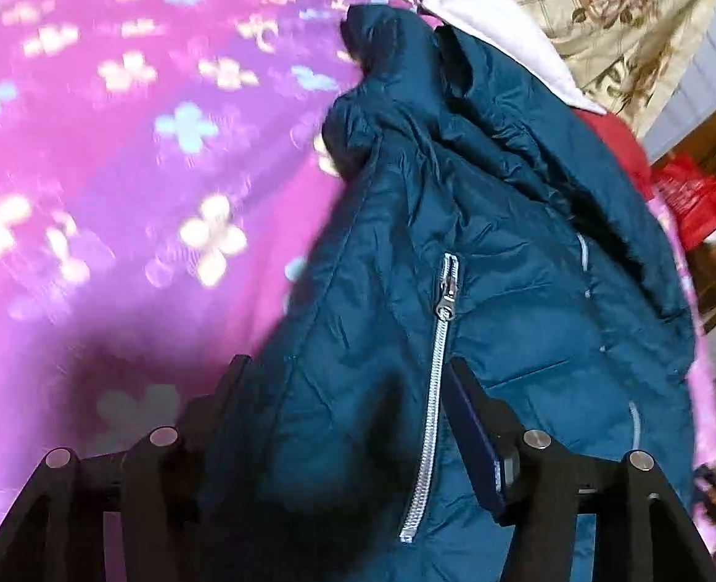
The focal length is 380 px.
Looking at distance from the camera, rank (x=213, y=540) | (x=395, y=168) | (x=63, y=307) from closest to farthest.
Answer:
(x=213, y=540) < (x=63, y=307) < (x=395, y=168)

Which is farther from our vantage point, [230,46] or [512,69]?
[512,69]

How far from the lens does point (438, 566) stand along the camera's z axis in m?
0.122

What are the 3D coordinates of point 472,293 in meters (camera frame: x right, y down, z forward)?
(0.062, 0.001, 0.201)

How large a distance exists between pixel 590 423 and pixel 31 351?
281 mm

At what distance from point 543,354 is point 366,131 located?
0.535 ft

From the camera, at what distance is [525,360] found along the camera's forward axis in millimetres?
191

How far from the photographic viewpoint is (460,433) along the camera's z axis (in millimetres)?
93

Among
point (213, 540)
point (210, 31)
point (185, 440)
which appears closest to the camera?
point (185, 440)

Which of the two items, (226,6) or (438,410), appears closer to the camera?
(438,410)

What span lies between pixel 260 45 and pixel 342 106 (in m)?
0.116

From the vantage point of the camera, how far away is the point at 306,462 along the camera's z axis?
0.393 ft

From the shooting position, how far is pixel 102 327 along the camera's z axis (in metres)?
0.125

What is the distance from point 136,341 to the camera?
5.14 inches

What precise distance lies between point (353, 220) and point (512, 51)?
0.639 metres

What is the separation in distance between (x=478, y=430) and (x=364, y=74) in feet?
1.052

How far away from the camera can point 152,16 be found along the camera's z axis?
21.6 centimetres

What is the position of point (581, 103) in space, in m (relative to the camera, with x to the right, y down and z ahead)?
(0.447, -0.364, 0.592)

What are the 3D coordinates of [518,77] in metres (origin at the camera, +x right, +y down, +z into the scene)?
(0.143, -0.185, 0.275)

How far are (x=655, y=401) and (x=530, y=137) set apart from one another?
251 millimetres

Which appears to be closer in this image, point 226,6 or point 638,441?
point 638,441

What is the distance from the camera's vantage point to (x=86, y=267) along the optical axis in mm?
131

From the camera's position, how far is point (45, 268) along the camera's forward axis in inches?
4.71
